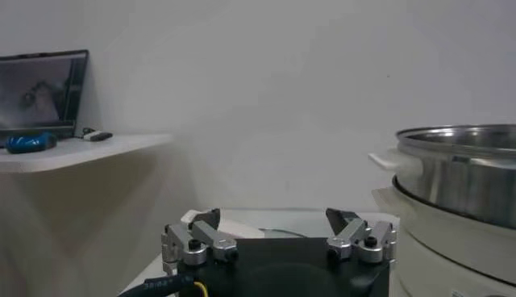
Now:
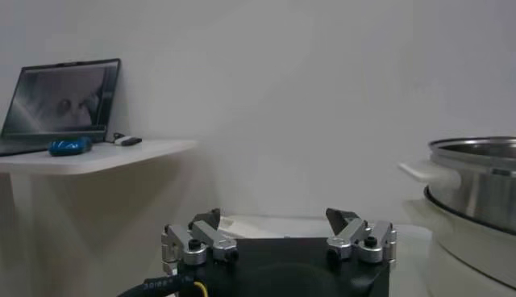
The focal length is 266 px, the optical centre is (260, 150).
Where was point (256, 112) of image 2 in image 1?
[232, 104]
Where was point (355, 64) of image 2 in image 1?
[329, 55]
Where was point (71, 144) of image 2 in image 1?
[31, 140]
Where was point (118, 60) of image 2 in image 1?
[86, 52]
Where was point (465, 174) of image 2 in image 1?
[427, 162]
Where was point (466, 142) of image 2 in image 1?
[430, 131]
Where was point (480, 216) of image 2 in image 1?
[442, 202]
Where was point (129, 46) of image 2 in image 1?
[97, 36]
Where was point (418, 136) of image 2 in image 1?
[391, 126]
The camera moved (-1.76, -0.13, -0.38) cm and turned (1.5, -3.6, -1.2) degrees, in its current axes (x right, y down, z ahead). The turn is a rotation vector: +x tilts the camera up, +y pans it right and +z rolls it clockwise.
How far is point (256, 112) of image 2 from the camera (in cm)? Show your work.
Match in image 1: (232, 104)
Lens distortion: small
Without the rotation = (232, 104) rotated by (-1.5, 3.6, 1.2) degrees = (250, 111)
Parallax in x = 250 - 256 = -6 px, too small to triangulate
Estimated depth: about 67.7 cm
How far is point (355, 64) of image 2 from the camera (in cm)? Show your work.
Match in image 1: (329, 55)
Lens distortion: small
Without the rotation = (329, 55) rotated by (-1.5, 3.6, 1.2) degrees = (348, 63)
Parallax in x = 348 - 355 = -7 px, too small to triangulate
Estimated depth: about 60.8 cm
